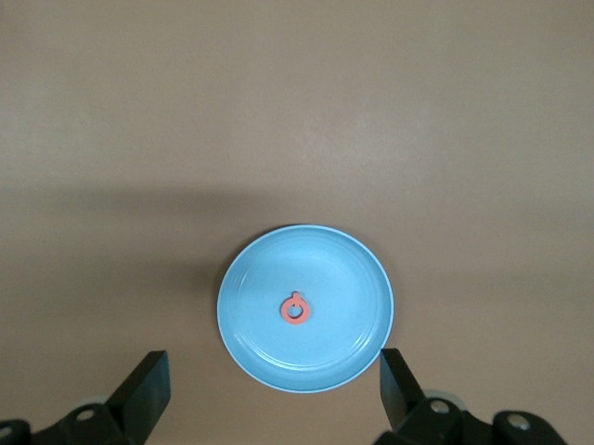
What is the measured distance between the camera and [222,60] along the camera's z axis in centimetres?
38.3

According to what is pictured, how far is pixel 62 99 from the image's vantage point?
15.02 inches

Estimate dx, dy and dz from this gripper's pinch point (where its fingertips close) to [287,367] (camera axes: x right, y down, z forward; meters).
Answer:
(-0.003, 0.110, 0.260)

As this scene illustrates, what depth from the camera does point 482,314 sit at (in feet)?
1.429

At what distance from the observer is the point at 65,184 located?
1.292 ft

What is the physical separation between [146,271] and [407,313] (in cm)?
31.2

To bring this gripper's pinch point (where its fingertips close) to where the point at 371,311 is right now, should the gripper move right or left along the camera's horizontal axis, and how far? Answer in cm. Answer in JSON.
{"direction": "right", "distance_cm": 9.6}

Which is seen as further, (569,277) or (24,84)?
(569,277)

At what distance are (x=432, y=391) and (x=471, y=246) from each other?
18.7 cm

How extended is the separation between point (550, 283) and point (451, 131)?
0.737 ft

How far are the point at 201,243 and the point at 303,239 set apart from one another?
4.58 inches

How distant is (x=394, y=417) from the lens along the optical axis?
0.127 m

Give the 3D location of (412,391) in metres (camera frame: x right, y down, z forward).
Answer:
(0.037, 0.054, 0.115)

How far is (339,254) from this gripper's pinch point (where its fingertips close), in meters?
0.254

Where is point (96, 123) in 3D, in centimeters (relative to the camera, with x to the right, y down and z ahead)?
(-22.0, -10.9, 38.6)

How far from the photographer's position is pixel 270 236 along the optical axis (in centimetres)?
39.1

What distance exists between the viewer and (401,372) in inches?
4.96

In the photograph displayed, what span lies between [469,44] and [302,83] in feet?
0.622

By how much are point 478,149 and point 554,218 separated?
12.7 centimetres

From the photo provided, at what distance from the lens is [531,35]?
0.393m

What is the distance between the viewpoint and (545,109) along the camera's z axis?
15.93 inches

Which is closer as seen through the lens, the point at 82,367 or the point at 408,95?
the point at 408,95

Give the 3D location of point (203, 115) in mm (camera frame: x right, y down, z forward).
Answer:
(-104, -118, 390)

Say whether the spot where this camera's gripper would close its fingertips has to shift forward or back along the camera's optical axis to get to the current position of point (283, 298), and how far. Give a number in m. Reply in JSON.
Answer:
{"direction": "forward", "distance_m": 0.252}

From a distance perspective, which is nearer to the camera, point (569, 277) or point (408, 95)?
point (408, 95)
